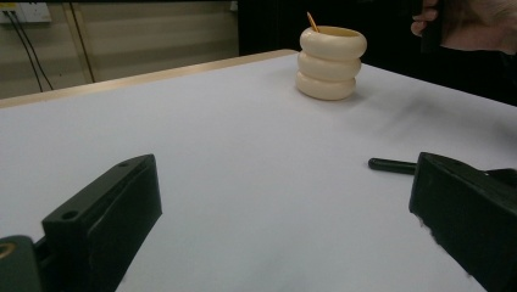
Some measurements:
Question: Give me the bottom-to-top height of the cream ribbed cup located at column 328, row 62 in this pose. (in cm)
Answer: 9.7 centimeters.

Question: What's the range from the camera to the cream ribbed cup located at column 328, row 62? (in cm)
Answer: 39.6 centimeters.

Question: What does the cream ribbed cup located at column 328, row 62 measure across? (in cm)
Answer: 9.9 centimeters.

